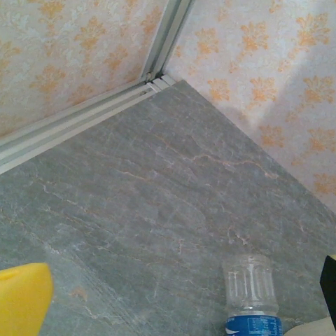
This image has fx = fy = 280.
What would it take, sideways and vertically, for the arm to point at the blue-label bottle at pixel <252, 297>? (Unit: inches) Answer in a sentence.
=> Along its own axes, the gripper should go toward the blue-label bottle at pixel <252, 297> by 3.1 in right and 8.0 in down.
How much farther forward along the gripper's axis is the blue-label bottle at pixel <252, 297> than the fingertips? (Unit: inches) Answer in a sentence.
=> Along the tool axis, the blue-label bottle at pixel <252, 297> sits beyond the tool tip by 6.1 in.
